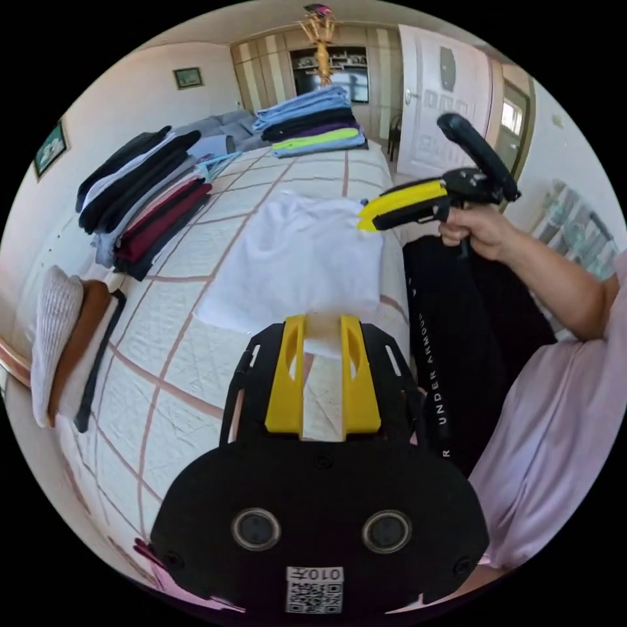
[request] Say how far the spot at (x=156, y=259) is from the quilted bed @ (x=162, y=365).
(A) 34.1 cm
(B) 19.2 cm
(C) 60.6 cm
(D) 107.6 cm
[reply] A
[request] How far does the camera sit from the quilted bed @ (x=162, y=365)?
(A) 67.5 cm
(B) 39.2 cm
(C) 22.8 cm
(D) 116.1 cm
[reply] C
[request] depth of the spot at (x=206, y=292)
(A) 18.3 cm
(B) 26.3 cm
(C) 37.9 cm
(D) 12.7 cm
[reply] B
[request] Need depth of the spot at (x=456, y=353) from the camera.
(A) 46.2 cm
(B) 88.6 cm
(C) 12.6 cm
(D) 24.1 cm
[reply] D
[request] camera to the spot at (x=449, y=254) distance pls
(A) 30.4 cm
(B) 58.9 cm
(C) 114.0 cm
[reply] A
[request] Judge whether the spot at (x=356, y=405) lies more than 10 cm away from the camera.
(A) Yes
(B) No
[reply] B
